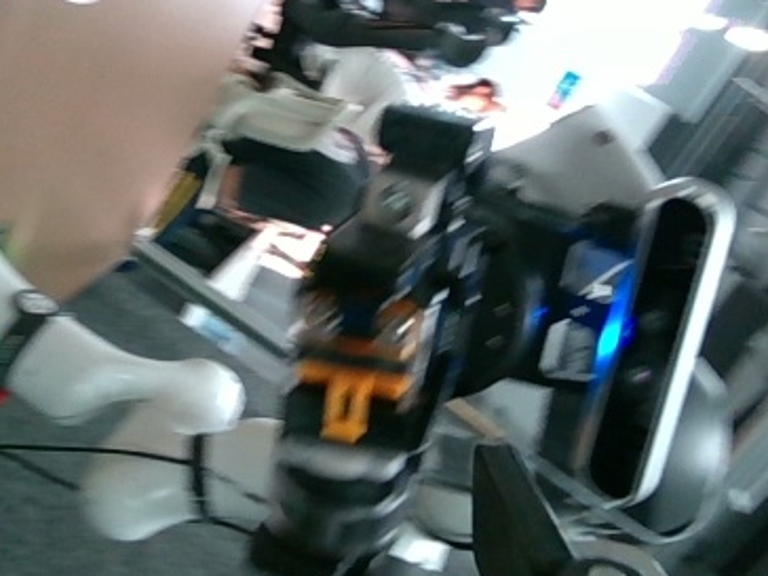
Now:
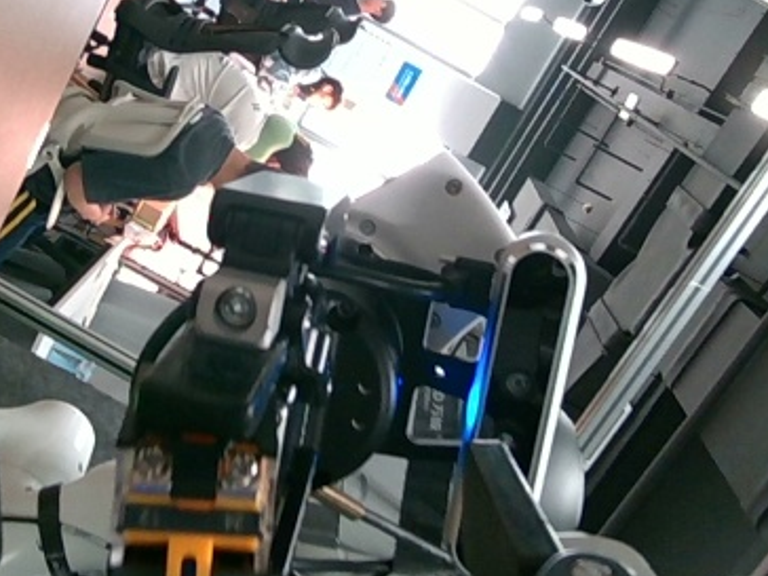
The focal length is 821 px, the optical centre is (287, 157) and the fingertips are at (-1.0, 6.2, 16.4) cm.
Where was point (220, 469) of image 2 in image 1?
[374, 324]
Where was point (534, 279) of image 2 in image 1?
[680, 224]
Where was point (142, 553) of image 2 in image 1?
[307, 388]
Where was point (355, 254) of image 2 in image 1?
[510, 193]
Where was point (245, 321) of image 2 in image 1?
[402, 214]
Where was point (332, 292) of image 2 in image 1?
[480, 219]
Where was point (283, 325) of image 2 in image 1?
[436, 225]
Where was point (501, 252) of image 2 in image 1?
[646, 198]
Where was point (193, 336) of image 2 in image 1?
[358, 224]
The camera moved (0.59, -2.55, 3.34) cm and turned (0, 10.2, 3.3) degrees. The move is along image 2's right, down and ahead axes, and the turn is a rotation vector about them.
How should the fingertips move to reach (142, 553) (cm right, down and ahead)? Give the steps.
Match in image 1: (307, 388)
Lens distortion: small
With the camera's turn undone = (307, 388) rotated by (0, -10.2, -3.3) degrees = (173, 393)
Shift in y = 393 - 553 = -160 px
Pixels from centre = 393 - 157 = 236 px
Depth = (focal length * move down - pixels from centre * move ahead) / shift = (821 * (-2.55) - 236 * 3.34) / (-160) = (-2093.55 - 788.24) / (-160) = -2881.79 / (-160) = 18.0 cm
Right of the camera = (x - centre x) * depth / focal length = (142 - 287) * 18.0 / 821 = -3.2 cm
Down from the camera = (y - centre y) * depth / focal length = (553 - 157) * 18.0 / 821 = 8.7 cm
From the fingertips = (right, down, depth) - fingertips = (-3.2, 8.7, 18.0) - (-1.0, 6.2, 16.4) = (-2.2, 2.5, 1.6) cm
Between the fingers? no
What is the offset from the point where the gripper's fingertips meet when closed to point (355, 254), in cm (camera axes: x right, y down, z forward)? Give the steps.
Match in image 1: (510, 193)
Lens distortion: small
With the camera's turn undone = (510, 193) rotated by (0, -10.2, -3.3) degrees = (360, 184)
Shift in y = 184 - 254 = -70 px
Pixels from centre = 184 - 157 = 27 px
Depth = (focal length * move down - pixels from centre * move ahead) / shift = (821 * (-2.55) - 27 * 3.34) / (-70) = (-2093.55 - 90.18) / (-70) = -2183.73 / (-70) = 31.2 cm
Right of the camera = (x - centre x) * depth / focal length = (355 - 287) * 31.2 / 821 = 2.6 cm
Down from the camera = (y - centre y) * depth / focal length = (254 - 157) * 31.2 / 821 = 3.7 cm
From the fingertips = (right, down, depth) - fingertips = (2.6, 3.7, 31.2) - (-1.0, 6.2, 16.4) = (3.6, -2.5, 14.8) cm
Between the fingers? no
